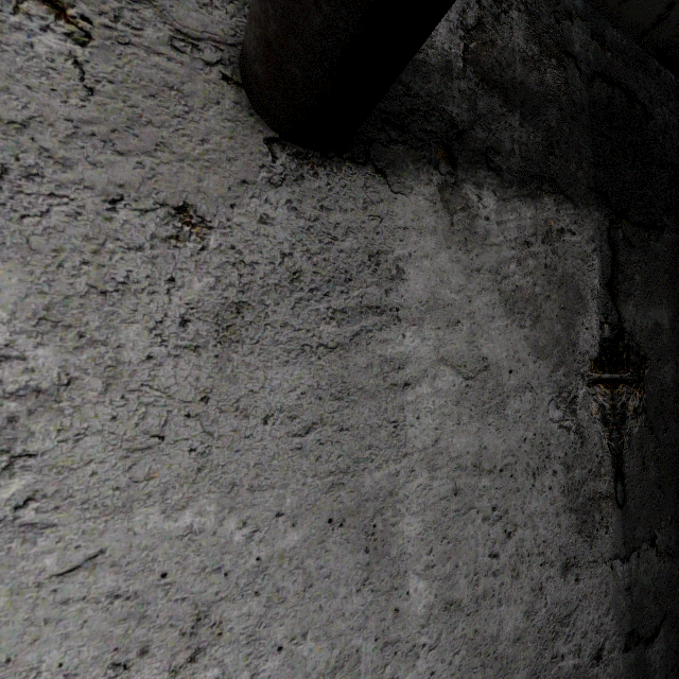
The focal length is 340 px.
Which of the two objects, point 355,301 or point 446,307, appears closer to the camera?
point 355,301

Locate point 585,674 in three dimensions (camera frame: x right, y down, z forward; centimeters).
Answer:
(145, 197, 200)

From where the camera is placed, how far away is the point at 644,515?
2.44 meters

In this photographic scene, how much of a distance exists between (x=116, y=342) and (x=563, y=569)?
2.62 m

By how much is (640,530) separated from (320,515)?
2500mm

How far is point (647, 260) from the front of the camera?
2.83m

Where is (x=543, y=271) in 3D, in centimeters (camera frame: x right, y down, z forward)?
(132, -44, 219)

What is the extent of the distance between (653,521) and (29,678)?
3.54 m

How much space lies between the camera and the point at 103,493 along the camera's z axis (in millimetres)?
1082

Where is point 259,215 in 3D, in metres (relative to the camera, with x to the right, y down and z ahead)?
(-0.33, -0.51, 1.40)

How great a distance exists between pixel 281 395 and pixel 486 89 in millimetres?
2245

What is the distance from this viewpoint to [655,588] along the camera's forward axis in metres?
2.41

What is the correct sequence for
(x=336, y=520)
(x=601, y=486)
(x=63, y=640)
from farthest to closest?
(x=601, y=486)
(x=336, y=520)
(x=63, y=640)

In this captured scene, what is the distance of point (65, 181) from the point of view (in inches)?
43.9

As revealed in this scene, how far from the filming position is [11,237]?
1043mm

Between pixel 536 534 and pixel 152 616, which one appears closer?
pixel 152 616

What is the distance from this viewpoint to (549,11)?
2521 mm

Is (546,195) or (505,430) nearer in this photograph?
(505,430)

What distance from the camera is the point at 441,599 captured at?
63.4 inches

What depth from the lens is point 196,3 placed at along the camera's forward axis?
1.36 metres

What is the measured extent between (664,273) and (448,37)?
2.66 meters

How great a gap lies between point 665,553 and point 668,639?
57cm

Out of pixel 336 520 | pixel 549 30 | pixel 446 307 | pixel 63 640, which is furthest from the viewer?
pixel 549 30
